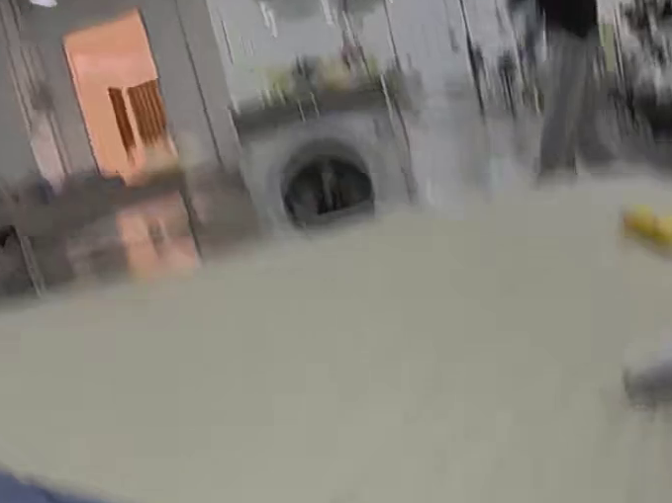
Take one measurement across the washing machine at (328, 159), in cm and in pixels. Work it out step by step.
Real size ≈ 63.7 cm
Edges: (242, 175), (408, 145)
Size in the image = √((408 − 242)² + (175 − 145)²) = 169 px
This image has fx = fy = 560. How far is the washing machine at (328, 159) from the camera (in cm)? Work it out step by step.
Depth = focal length × real size ÷ size in the image = 560 × 63.7 ÷ 169 = 211.1 cm
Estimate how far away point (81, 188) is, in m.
1.997
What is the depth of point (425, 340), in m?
0.617
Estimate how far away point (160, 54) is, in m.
6.428
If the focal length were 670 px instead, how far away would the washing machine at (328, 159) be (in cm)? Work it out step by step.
Depth = focal length × real size ÷ size in the image = 670 × 63.7 ÷ 169 = 252.5 cm
